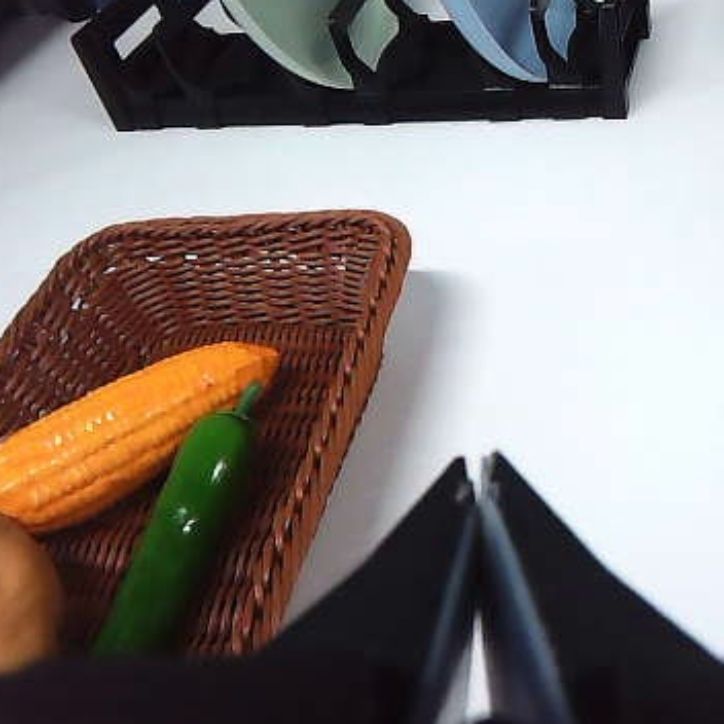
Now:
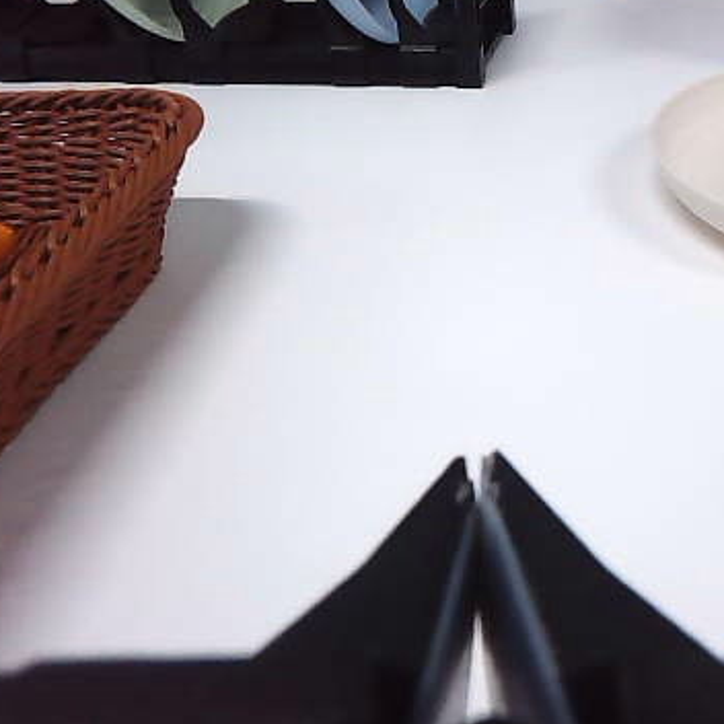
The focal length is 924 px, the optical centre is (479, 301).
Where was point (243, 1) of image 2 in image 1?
[395, 30]
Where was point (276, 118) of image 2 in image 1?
[444, 164]
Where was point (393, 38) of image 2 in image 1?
[542, 78]
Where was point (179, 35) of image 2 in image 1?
[349, 85]
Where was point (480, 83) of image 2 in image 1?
[624, 113]
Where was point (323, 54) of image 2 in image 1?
[477, 93]
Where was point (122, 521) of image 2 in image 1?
hidden
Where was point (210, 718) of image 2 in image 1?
on the gripper
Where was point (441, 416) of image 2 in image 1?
[634, 509]
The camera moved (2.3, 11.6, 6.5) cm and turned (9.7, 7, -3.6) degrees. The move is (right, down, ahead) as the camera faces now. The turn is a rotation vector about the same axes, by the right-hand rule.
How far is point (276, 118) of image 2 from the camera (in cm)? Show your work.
Same point in image 1: (444, 164)
Lens distortion: small
With the camera's turn undone = (444, 164) rotated by (-9.7, -7, 3.6) degrees = (334, 315)
Shift in y = 315 - 118 = 197 px
Pixels from centre = 315 - 301 = 14 px
Depth = (focal length * move down - pixels from centre * move ahead) / shift = (924 * 11.6 - 14 * 6.5) / 197 = (10718.4 - 91) / 197 = 10627.4 / 197 = 53.9 cm
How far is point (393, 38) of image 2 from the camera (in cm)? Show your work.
Same point in image 1: (542, 78)
Lens distortion: small
With the camera's turn undone = (542, 78) rotated by (-9.7, -7, 3.6) degrees = (437, 240)
Shift in y = 240 - 38 = 202 px
Pixels from centre = 240 - 301 = -61 px
Depth = (focal length * move down - pixels from centre * move ahead) / shift = (924 * 11.6 - (-61) * 6.5) / 202 = (10718.4 - (-396.5)) / 202 = 11114.9 / 202 = 55.0 cm
